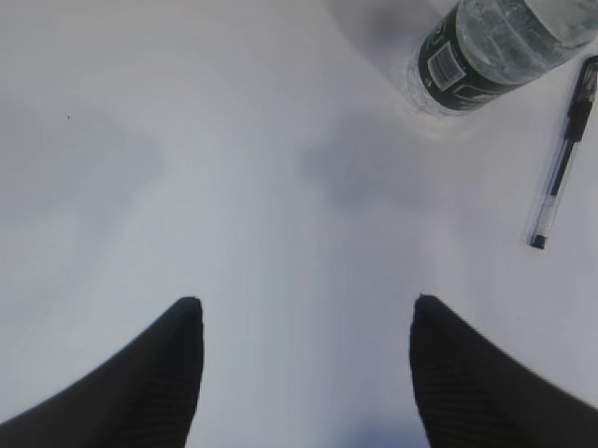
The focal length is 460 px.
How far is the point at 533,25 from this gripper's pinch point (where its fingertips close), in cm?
17.0

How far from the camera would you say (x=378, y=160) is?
0.316 m

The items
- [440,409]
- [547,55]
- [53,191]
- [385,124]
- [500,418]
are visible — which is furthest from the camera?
[385,124]

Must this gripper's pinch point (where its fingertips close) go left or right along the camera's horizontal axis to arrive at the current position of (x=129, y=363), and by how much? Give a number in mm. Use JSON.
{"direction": "left", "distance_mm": 34}

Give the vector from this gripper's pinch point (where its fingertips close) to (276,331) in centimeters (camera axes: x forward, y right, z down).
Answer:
(18.2, -1.7, 4.9)

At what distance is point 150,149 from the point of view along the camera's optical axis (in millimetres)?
297

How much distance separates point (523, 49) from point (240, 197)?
18.0 centimetres

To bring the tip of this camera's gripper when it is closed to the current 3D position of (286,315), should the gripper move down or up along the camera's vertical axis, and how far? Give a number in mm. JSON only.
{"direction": "down", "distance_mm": 39}

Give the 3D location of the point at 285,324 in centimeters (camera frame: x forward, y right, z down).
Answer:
(30.3, -0.9, 7.6)

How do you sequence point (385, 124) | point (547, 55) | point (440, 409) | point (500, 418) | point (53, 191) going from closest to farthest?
point (500, 418)
point (440, 409)
point (547, 55)
point (53, 191)
point (385, 124)

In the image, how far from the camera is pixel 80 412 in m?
0.071

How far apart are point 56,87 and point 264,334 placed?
0.675 ft

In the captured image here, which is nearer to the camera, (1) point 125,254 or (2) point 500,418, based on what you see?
(2) point 500,418

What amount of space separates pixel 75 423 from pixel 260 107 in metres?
0.260

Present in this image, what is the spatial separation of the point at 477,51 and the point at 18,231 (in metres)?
0.284

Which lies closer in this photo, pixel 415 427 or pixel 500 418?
pixel 500 418

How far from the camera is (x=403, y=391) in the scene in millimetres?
311

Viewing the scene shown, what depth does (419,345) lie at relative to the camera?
0.111m

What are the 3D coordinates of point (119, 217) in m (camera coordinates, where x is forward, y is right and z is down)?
(0.293, -0.114, 0.005)

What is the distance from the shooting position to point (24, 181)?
28.7cm

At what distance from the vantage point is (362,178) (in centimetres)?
31.4

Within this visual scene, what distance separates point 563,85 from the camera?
0.337 m

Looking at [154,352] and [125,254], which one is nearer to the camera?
[154,352]

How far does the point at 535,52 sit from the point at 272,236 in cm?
18.0

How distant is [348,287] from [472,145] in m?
0.133

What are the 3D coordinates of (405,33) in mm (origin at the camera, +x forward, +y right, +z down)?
(323, 75, -123)

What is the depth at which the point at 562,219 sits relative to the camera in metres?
0.333
